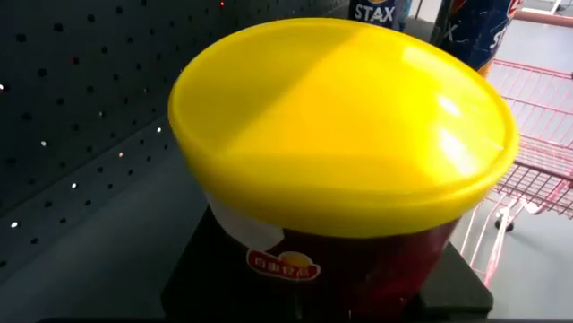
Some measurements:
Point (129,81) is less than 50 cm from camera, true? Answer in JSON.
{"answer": true}
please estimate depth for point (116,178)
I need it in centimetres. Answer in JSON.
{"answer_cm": 30.1}
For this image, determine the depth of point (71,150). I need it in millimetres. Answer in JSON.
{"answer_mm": 257}
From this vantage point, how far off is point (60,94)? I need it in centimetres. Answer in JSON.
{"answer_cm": 23.5}
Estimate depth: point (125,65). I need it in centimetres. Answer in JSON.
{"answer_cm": 27.3}
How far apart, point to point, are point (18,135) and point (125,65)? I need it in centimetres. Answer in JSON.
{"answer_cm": 10.2}
